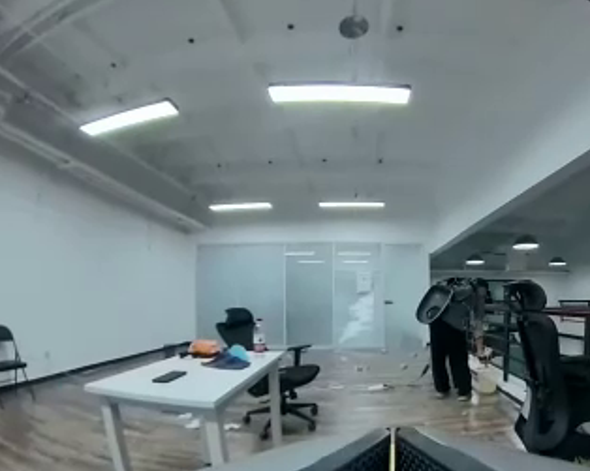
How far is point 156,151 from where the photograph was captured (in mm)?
5329

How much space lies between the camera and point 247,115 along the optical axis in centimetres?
427.5

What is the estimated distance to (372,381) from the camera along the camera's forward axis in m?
3.304

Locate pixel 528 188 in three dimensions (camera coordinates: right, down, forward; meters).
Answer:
(2.126, -0.550, 2.096)

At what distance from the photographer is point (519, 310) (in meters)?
1.003

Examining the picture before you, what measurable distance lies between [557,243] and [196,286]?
28.614 feet

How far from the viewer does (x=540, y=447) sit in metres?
0.672

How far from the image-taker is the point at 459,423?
5.785 ft

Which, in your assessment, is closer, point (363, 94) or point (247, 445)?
point (247, 445)

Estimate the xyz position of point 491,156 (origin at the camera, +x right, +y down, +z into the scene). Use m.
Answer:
(2.303, -1.084, 2.933)

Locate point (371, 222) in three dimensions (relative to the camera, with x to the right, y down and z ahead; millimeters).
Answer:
(1603, -313, 6028)

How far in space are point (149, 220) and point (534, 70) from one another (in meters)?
6.353

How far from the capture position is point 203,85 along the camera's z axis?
143.98 inches

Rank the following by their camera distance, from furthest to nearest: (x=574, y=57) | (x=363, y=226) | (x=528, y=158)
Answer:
(x=363, y=226), (x=528, y=158), (x=574, y=57)

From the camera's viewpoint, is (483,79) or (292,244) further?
(292,244)

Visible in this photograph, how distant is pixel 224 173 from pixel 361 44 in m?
4.150

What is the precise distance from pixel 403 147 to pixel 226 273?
14.723ft

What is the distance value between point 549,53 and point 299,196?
5.255m

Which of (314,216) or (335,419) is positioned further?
(314,216)

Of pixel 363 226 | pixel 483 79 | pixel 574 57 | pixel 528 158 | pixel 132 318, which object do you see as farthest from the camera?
pixel 363 226

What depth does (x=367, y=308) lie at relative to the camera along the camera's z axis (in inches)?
223.34

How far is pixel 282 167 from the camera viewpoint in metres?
5.950

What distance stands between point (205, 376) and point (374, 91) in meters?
2.395
